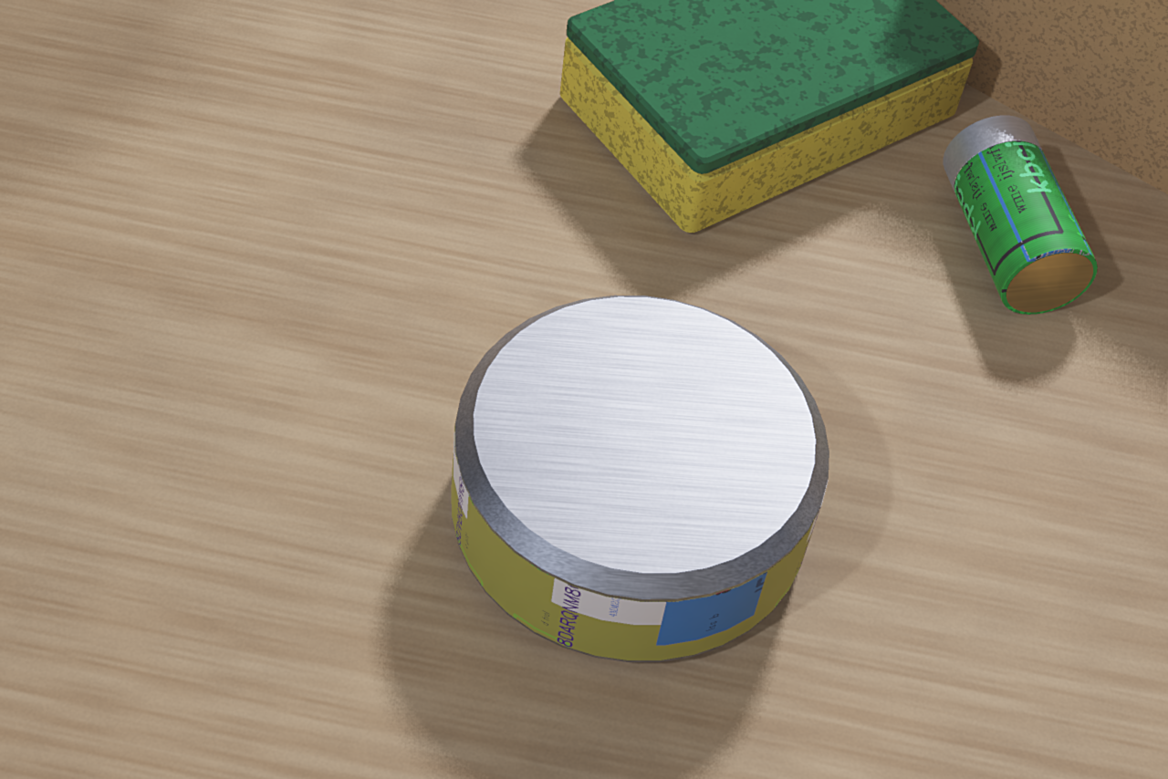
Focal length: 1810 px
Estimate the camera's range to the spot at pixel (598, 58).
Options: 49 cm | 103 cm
49 cm
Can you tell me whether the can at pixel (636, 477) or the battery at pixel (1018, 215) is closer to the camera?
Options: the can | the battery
the can
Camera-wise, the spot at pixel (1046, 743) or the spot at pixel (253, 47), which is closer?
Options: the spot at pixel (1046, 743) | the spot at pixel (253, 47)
the spot at pixel (1046, 743)
